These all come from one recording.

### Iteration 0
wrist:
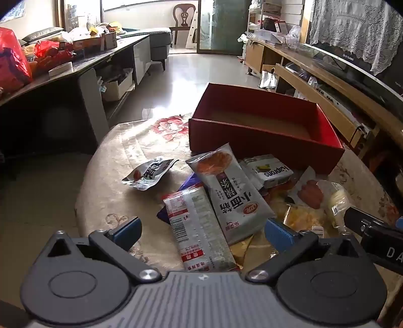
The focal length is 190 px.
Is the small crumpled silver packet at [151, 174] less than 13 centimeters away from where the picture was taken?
no
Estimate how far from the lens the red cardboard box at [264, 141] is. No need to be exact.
28 centimeters
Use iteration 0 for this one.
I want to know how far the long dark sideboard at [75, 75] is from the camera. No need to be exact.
37 centimeters
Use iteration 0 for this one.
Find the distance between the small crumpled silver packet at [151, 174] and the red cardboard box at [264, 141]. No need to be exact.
18 centimeters

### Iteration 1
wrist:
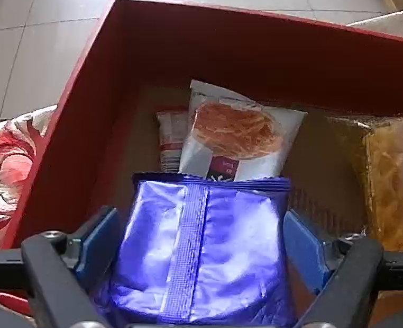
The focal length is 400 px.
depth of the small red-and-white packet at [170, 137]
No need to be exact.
24 centimeters

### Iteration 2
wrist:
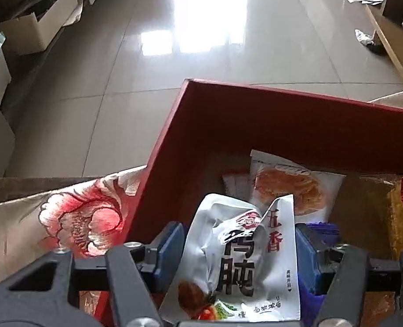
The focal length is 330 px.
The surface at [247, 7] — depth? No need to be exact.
98 centimeters
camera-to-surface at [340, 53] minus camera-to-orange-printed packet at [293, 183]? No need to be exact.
59 centimeters
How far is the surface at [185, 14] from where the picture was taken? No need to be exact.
97 centimeters
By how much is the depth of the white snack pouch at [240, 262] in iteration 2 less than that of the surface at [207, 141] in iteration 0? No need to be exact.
17 centimeters
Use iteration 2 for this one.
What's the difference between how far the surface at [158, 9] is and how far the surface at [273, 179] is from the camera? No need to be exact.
80 centimeters
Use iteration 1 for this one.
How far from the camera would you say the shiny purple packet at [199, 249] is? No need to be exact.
14 centimeters
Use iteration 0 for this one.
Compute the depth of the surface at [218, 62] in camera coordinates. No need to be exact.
185 centimeters
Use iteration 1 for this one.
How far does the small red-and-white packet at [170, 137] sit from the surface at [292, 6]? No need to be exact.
61 centimeters
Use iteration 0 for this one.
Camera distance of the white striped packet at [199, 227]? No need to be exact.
22 centimeters
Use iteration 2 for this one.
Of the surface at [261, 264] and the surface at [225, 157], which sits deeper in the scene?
the surface at [225, 157]
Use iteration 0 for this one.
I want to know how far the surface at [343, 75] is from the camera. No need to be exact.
55 centimeters
